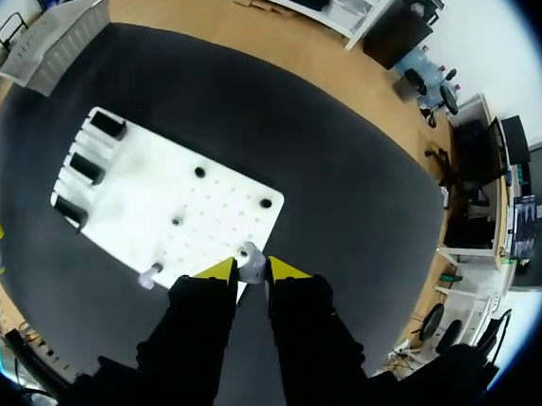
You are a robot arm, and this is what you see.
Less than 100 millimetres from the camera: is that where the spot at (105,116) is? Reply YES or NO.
NO.
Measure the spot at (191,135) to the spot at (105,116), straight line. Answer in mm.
119 millimetres.
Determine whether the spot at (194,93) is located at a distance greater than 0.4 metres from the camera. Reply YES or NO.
NO.
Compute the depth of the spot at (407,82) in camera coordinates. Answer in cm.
116.7 centimetres.
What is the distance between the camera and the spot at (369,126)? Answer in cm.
28.7 centimetres.
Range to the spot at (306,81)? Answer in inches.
10.4 inches.
